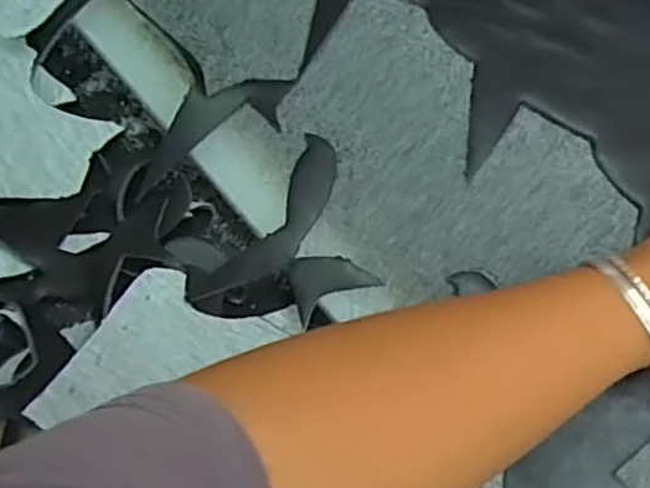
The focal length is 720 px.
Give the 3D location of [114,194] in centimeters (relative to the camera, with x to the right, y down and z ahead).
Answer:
(-11.7, -2.8, 41.8)

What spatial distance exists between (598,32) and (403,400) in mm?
267

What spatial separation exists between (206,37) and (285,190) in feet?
0.341

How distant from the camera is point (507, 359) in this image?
0.268 meters

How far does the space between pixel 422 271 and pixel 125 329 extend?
15.4 centimetres

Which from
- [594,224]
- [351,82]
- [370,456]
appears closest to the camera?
[370,456]

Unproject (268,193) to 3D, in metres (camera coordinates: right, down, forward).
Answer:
(-0.029, -0.027, 0.388)

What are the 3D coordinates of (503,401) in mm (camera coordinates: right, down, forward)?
(67, 59, 265)

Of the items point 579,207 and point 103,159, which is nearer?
point 579,207

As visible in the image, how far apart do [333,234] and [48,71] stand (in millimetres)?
210

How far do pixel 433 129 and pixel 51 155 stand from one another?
8.70 inches

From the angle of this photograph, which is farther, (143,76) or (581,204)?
(143,76)

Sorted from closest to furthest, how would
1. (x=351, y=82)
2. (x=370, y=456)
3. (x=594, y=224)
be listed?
1. (x=370, y=456)
2. (x=594, y=224)
3. (x=351, y=82)

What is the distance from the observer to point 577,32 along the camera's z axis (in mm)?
402

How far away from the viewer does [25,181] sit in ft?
1.395

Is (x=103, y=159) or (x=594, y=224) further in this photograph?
(x=103, y=159)

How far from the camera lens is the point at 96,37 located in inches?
17.20

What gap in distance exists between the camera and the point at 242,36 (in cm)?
42.1

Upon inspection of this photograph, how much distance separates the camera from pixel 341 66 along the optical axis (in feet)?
1.336

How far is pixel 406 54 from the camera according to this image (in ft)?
1.331

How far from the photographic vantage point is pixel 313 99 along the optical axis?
403mm

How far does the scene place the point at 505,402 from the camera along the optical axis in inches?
10.49

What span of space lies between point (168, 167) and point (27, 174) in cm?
8.4
